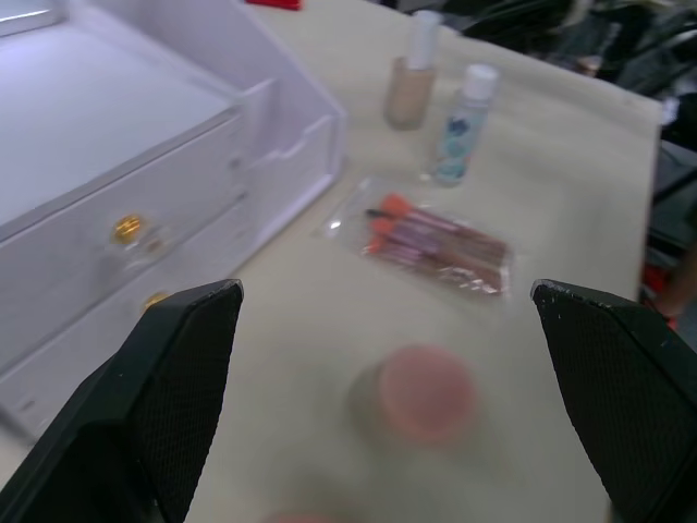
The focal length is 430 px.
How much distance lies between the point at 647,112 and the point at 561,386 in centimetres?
64.3

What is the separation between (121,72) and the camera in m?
0.23

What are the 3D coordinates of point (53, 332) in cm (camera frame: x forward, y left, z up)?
(16.7, 11.7, -3.0)

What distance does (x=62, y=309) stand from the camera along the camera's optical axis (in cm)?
16.6

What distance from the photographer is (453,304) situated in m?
0.30

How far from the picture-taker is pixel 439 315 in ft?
0.96

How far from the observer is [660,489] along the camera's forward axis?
6.0cm

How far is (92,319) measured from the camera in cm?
18.0

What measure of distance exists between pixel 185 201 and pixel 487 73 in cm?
25.1

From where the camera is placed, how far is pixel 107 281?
0.18 metres

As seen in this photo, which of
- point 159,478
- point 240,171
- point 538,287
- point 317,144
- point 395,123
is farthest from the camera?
point 395,123

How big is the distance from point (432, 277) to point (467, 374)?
0.283ft

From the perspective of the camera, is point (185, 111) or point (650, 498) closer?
point (650, 498)

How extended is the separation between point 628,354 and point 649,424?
0.01 metres

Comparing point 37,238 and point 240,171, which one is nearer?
point 37,238

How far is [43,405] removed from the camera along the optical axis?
17.8cm

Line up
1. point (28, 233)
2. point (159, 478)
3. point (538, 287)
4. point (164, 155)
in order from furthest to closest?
point (164, 155)
point (28, 233)
point (538, 287)
point (159, 478)

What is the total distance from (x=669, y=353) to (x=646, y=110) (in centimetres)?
66.3

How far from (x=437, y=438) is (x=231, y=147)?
0.18m

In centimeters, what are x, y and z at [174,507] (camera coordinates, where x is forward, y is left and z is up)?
(6.6, 2.7, -3.9)

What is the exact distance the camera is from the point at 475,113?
34.1cm

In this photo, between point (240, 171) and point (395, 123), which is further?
point (395, 123)

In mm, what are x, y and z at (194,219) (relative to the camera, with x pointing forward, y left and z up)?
(212, 76, 18)
